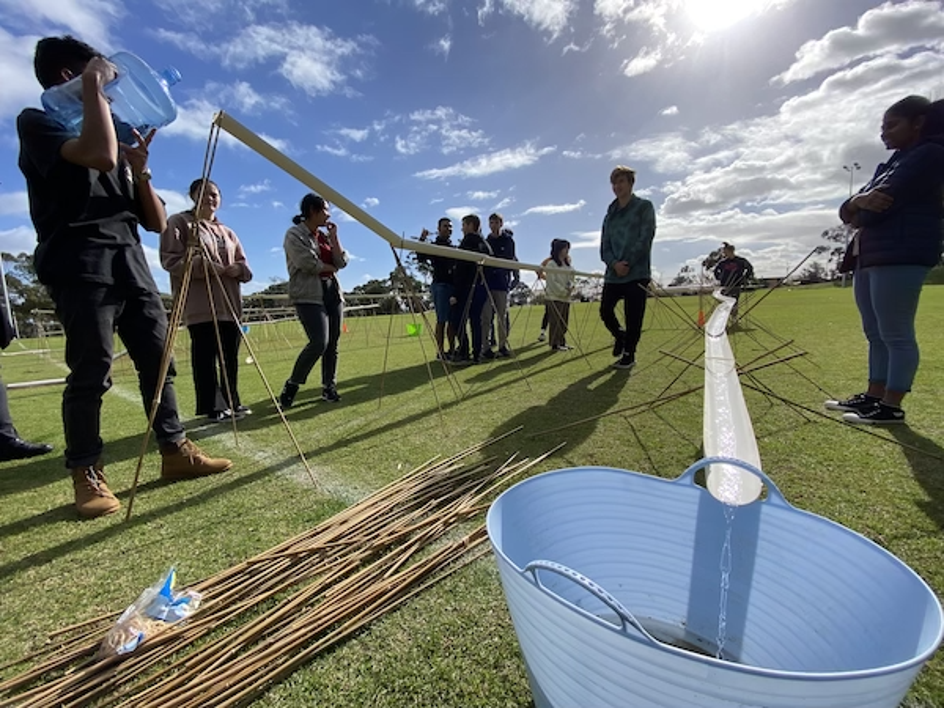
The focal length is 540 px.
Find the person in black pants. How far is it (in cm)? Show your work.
Pixel: (98, 268)
Edge pixels: (65, 36), (117, 508)
Size in the image = sqrt((117 - 65)**2 + (508 - 36)**2) = 475 px
Real size ~ 172.8 cm
Distance = focal length * real size / size in the image = 540 * 172.8 / 475 = 196.4 cm
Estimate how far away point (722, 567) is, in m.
1.387
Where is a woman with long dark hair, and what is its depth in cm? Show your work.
Pixel: (208, 299)
Edge pixels: (195, 180), (224, 419)
Size in the image = sqrt((224 - 195)**2 + (419 - 180)**2) = 241 px
Real size ~ 139.4 cm
Distance = focal length * real size / size in the image = 540 * 139.4 / 241 = 312.3 cm
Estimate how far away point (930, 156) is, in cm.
235.9
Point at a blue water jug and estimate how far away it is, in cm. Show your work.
Pixel: (123, 96)
Edge pixels: (43, 107), (169, 93)
Size in the image = sqrt((169 - 43)**2 + (107 - 93)**2) = 127 px
Real size ~ 44.5 cm
Distance = focal length * real size / size in the image = 540 * 44.5 / 127 = 189.2 cm
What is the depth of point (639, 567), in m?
1.482
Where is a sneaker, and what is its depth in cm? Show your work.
Pixel: (189, 463)
Edge pixels: (161, 461), (232, 464)
Size in the image = sqrt((232 - 161)**2 + (464 - 461)**2) = 71 px
Real size ~ 30.5 cm
Distance = focal length * real size / size in the image = 540 * 30.5 / 71 = 232.0 cm
